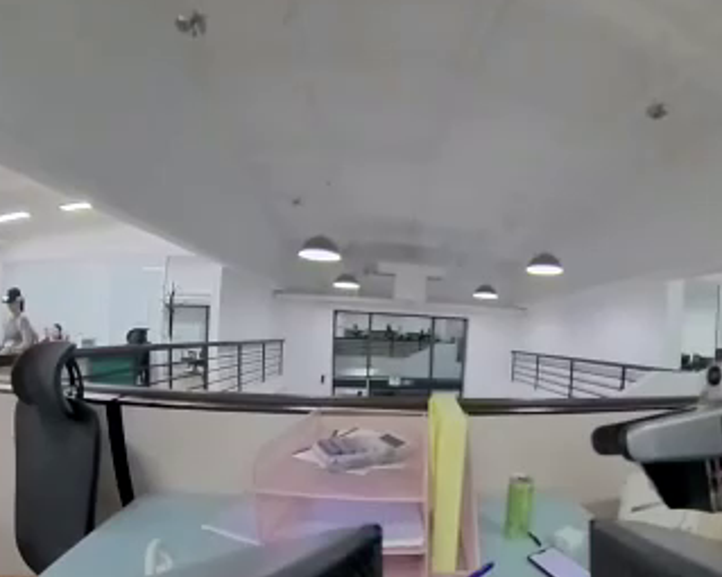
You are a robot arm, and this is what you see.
Operator: What's farther from the viewpoint: point (379, 462) or point (320, 349)?
Robot: Point (320, 349).
Operator: distance camera point (231, 112)
Robot: 358 centimeters.
Operator: What distance is point (290, 130) from the camera at?
Robot: 385 centimeters.
